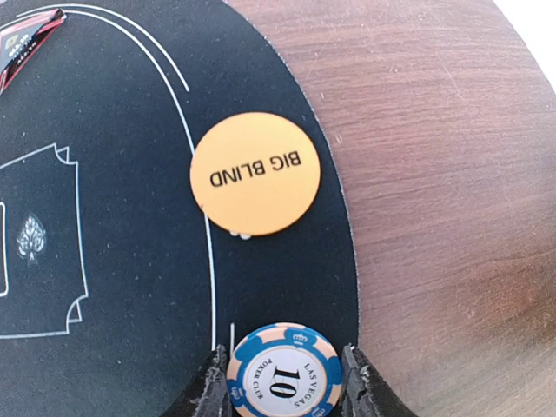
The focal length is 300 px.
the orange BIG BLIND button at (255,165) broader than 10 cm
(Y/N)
N
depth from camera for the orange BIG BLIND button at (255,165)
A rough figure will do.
0.11 m
